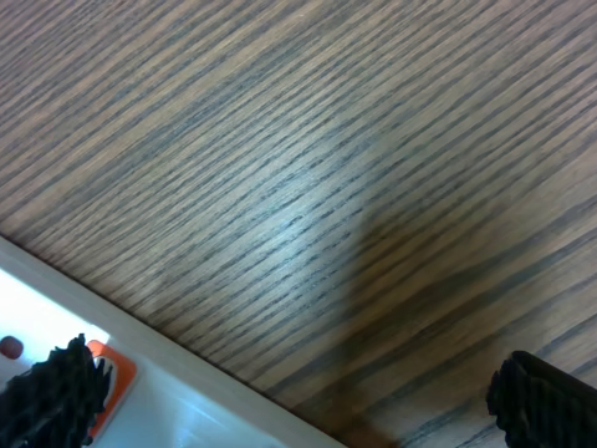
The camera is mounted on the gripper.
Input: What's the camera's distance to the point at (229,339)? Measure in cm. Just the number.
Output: 11.9
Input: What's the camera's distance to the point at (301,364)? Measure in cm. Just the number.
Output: 11.6
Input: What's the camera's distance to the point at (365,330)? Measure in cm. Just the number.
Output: 11.4
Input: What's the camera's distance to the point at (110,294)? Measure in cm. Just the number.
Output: 12.6
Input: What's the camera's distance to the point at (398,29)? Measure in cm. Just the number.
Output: 11.6
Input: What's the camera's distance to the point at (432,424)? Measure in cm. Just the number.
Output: 11.0
